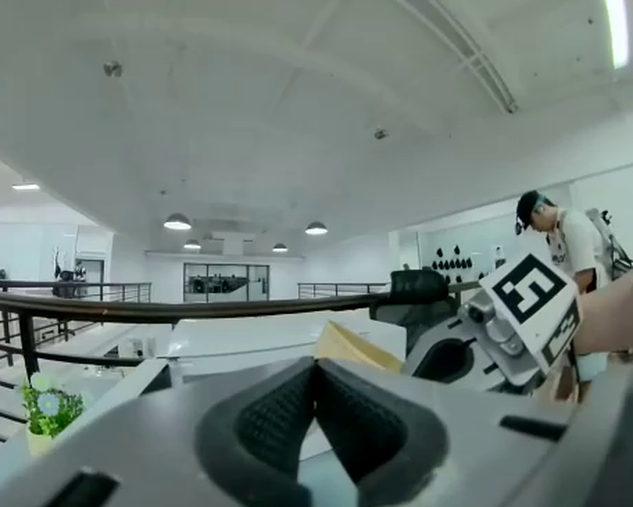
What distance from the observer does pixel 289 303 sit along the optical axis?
86.2 centimetres

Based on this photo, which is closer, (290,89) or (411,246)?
(290,89)

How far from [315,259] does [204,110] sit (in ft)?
15.22

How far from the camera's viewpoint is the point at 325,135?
3.20m

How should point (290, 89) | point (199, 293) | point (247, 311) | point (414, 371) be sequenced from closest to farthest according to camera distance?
1. point (414, 371)
2. point (247, 311)
3. point (290, 89)
4. point (199, 293)

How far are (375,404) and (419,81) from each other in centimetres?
335.3

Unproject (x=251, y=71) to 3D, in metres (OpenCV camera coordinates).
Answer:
(-0.787, -2.214, 2.002)

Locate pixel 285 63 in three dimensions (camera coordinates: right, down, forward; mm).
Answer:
(-371, -2244, 1939)

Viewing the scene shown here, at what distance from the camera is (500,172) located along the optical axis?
2.40 metres

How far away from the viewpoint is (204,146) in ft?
10.20

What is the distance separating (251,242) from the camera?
6.06 m

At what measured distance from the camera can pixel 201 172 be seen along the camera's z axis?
3.75 metres

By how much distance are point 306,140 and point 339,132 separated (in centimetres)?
58.0

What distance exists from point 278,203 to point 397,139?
3.24 meters

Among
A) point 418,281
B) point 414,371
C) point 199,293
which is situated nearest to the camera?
point 414,371

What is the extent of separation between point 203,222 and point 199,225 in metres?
0.15

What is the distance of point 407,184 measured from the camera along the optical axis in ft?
12.26

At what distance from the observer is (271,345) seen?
0.981ft

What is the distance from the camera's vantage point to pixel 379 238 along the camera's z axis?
4.83m

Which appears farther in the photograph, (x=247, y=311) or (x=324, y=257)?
(x=324, y=257)

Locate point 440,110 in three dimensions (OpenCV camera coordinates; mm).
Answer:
(1881, -2175, 2520)

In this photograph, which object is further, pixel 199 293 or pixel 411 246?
pixel 199 293

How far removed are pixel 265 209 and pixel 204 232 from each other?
202.5 centimetres
